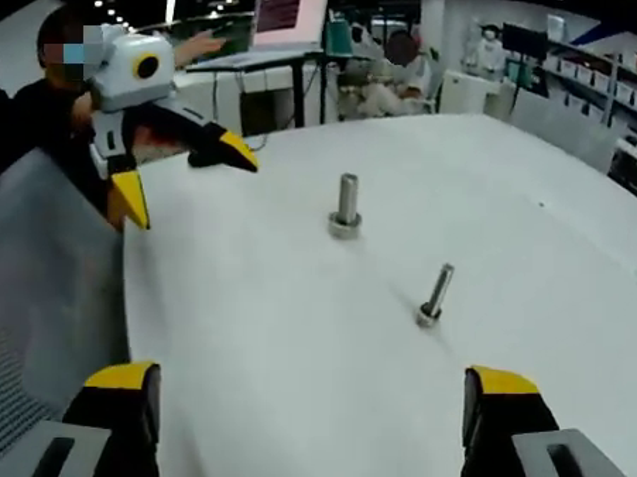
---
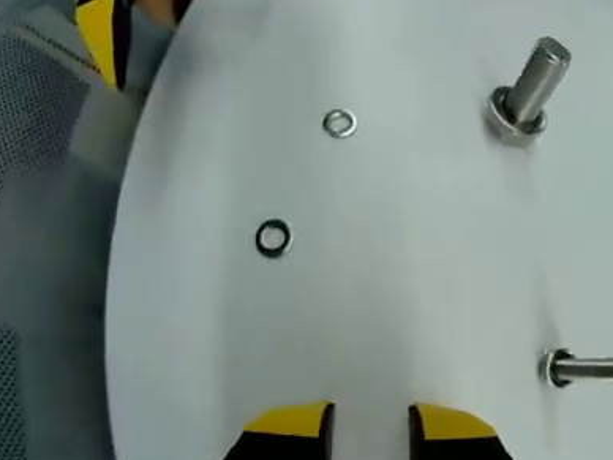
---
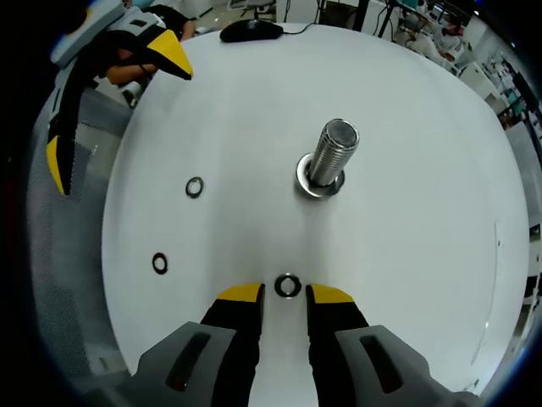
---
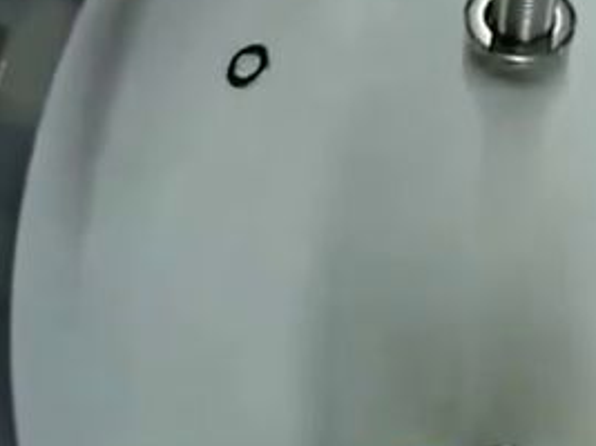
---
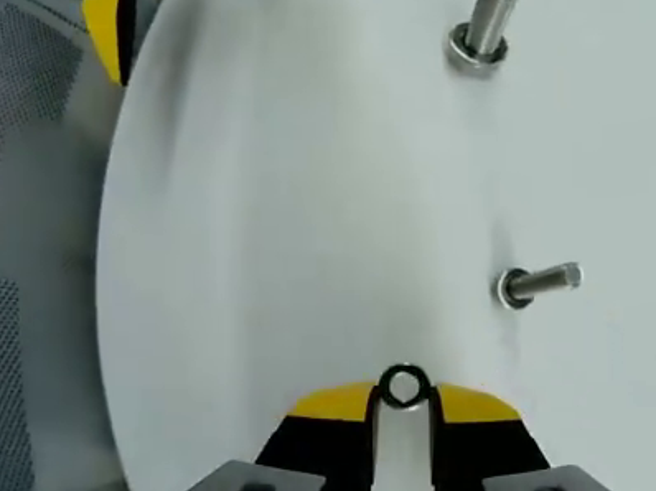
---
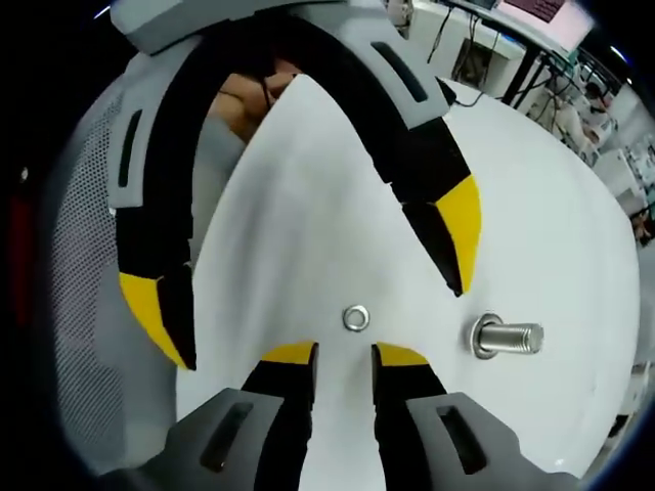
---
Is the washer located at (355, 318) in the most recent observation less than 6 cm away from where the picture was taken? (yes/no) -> No.
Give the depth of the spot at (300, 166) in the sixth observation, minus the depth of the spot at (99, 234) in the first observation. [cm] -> -10.5 cm.
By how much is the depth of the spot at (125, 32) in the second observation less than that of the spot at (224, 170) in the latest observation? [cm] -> 7.9 cm.
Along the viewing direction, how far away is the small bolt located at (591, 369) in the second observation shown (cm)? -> About 8.6 cm.
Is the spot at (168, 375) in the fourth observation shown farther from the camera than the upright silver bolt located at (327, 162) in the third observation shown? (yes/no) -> Yes.
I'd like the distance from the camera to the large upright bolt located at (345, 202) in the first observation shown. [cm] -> About 30.0 cm.
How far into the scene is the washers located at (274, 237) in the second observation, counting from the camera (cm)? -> About 16.4 cm.
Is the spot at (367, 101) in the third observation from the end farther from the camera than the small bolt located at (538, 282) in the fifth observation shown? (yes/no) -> Yes.
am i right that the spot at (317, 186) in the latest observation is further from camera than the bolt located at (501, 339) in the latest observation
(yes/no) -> Yes.
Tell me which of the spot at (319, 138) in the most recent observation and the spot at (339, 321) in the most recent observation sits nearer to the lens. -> The spot at (339, 321) in the most recent observation.
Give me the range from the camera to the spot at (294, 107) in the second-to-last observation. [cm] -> About 18.5 cm.
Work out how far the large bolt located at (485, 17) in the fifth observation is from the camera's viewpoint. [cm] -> About 13.4 cm.
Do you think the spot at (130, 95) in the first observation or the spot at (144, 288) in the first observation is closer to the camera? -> The spot at (130, 95) in the first observation.
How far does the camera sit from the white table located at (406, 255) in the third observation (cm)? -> About 12.2 cm.
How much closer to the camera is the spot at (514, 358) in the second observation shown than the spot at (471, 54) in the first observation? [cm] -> 279.7 cm.
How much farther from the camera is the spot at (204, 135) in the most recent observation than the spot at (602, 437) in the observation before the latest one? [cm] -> 3.3 cm.
